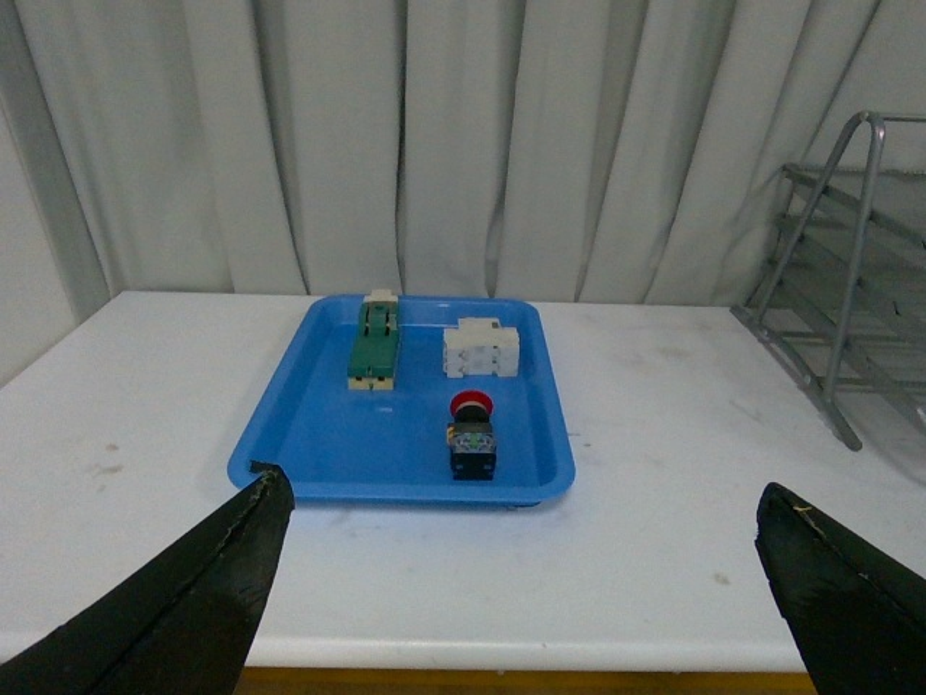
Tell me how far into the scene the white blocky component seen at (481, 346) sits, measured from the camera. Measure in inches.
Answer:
22.3
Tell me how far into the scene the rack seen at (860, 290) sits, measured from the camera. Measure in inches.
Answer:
20.5
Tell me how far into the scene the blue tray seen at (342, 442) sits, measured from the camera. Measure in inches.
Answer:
19.5
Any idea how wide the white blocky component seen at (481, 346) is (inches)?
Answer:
2.9
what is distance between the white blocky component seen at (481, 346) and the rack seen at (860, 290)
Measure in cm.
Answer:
35.1
